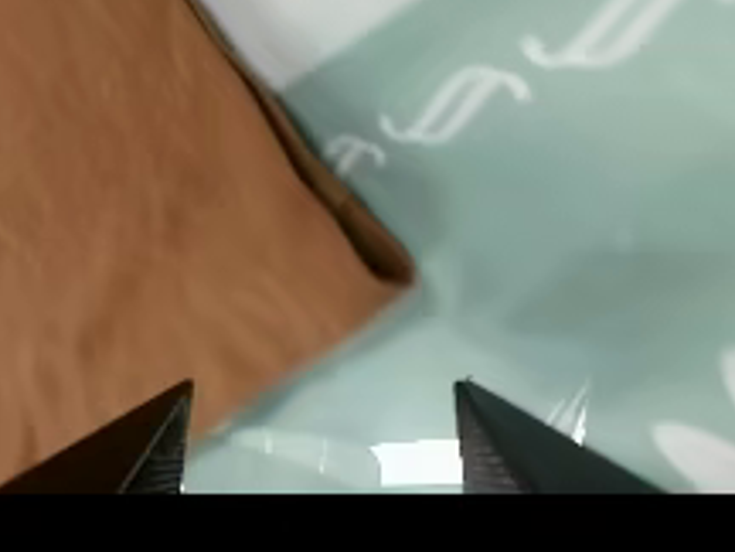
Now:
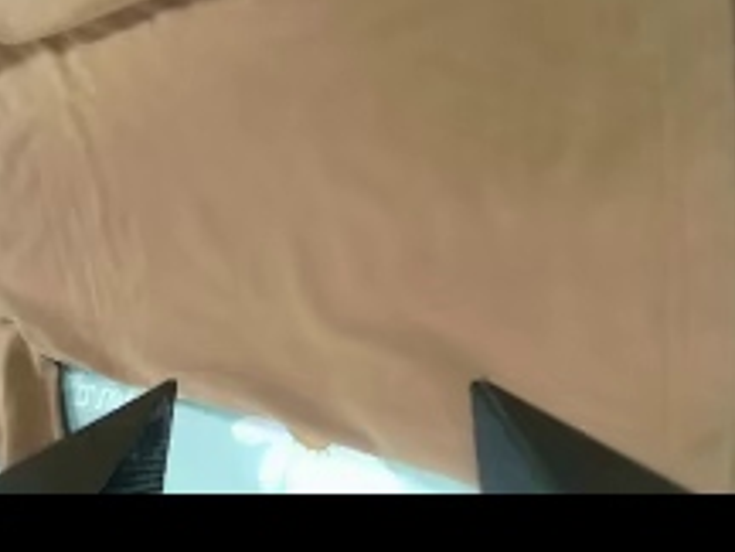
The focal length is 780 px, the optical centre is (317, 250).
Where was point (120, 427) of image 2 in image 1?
on the gripper
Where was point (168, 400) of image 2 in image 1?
on the gripper
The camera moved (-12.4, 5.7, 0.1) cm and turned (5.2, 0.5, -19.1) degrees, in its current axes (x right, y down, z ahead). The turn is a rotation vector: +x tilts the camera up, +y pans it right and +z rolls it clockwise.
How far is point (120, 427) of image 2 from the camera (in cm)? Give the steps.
Match in image 1: it moves with the camera, so can't triangulate
Depth by eye ≈ 16.0 cm
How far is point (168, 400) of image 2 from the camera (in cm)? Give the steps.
Match in image 1: it moves with the camera, so can't triangulate
Depth by eye ≈ 18.4 cm
